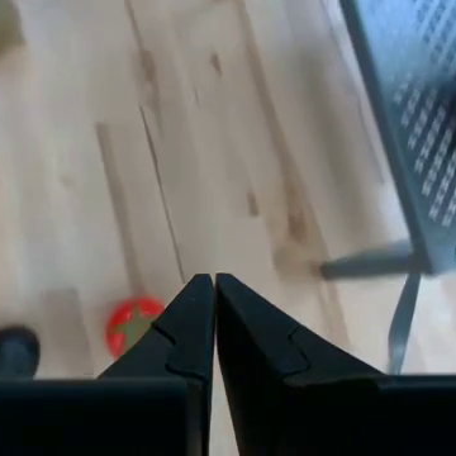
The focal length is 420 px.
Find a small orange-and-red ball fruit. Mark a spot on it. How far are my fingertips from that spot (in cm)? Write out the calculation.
Where the fingertips would meet: at (223, 296), depth ≈ 10.9 cm
Small orange-and-red ball fruit: at (138, 310), depth ≈ 30.5 cm
Forward = object depth − fingertip depth = 30.5 − 10.9 = 19.6 cm
Right of the fingertips ≈ -4.3 cm
Down from the fingertips ≈ 4.4 cm
Straight-line distance = √(forward² + right² + down²) = √(19.6² + (-4.3)² + 4.4²) = 20.5 cm
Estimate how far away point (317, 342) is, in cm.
6.9
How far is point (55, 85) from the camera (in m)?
0.360
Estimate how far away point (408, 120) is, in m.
0.274
